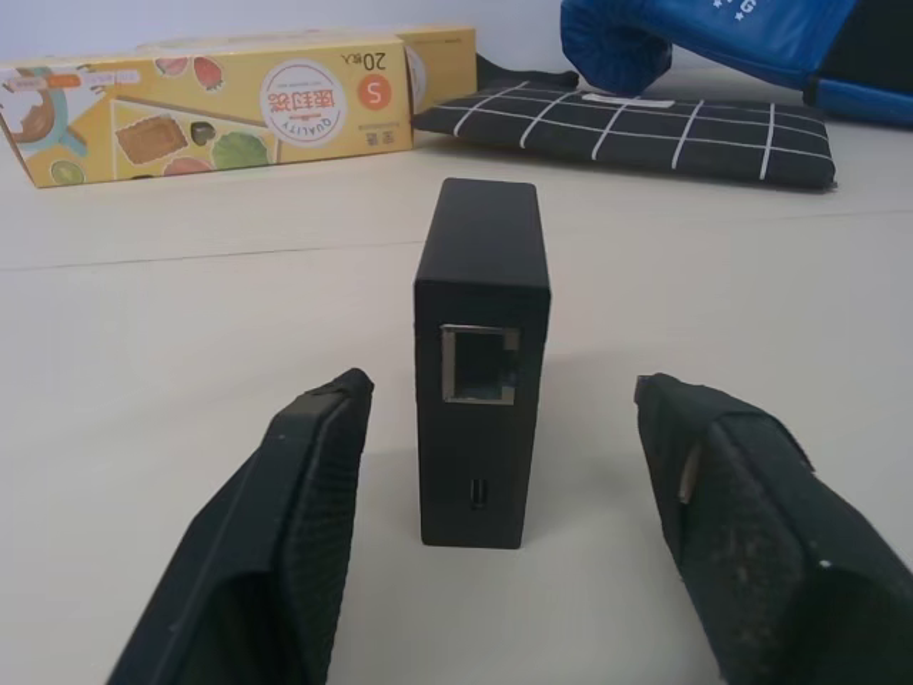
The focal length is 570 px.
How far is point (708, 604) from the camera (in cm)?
7.6
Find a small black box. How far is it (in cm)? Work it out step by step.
Pixel: (480, 363)
Endpoints: (415, 363), (541, 363)
Apparent span = 541 − 415 = 126 px
True span ≈ 2.0 cm
Distance = focal length × true span ÷ apparent span = 570 × 2.0 ÷ 126 = 9.0 cm
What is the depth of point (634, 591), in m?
0.093
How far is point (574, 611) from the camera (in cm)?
9.1
